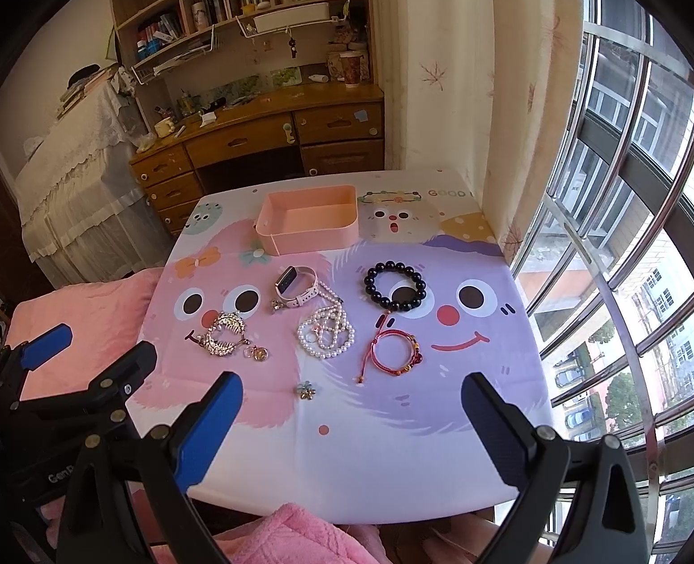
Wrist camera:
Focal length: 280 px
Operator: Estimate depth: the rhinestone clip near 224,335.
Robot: 385 millimetres.
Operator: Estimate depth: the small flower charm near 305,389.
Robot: 317 millimetres.
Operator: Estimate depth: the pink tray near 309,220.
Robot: 516 millimetres.
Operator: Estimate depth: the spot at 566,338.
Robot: 406 millimetres.
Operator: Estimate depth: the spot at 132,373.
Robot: 101 millimetres.
